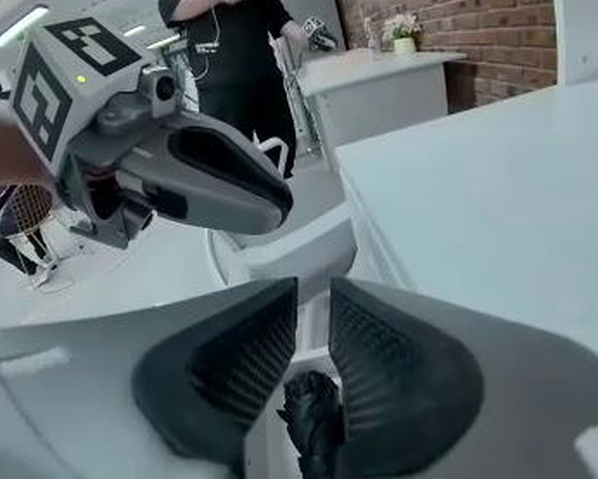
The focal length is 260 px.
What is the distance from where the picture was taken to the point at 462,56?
26.02 inches

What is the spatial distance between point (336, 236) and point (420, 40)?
1.08 m

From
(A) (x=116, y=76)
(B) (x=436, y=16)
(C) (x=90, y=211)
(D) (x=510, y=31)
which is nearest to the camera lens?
(A) (x=116, y=76)

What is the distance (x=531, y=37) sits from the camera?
0.41 m

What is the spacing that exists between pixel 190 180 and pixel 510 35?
3.008 feet

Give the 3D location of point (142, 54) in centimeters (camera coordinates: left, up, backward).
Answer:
(12.5, 13.1, -15.1)

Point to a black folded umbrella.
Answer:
(313,433)

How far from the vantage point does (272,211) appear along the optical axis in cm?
17.1

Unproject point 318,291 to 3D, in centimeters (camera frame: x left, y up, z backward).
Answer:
(-4.4, -11.9, -61.9)

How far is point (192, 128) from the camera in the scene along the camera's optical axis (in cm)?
19.0

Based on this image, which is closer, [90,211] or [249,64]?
[90,211]

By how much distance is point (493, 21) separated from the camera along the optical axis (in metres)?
0.49

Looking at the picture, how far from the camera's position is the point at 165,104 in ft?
0.56

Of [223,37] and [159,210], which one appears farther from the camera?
[223,37]

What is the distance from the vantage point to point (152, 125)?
0.17m

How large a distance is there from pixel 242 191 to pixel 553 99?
0.38m

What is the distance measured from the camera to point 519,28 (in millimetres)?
426

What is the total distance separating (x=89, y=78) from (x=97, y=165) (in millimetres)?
52
